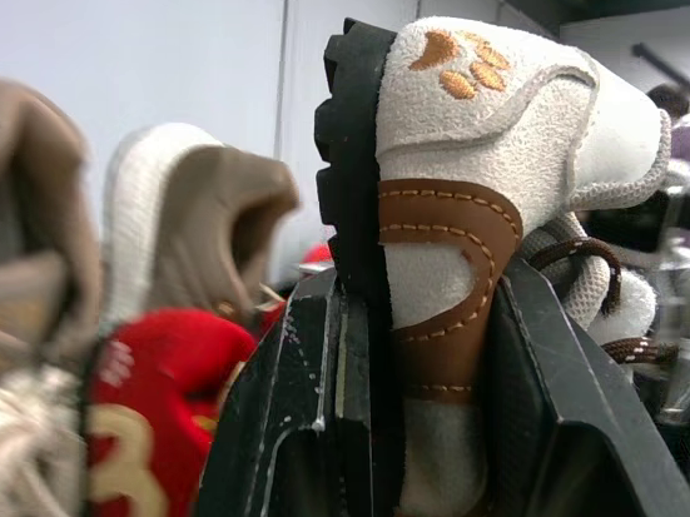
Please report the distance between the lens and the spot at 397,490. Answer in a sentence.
It's roughly 0.08m from the lens.
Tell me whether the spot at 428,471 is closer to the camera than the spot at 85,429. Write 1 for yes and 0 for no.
1
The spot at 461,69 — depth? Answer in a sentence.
It's roughly 0.07m from the lens.
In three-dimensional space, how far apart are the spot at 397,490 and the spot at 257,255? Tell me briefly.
Somewhere around 0.28m.
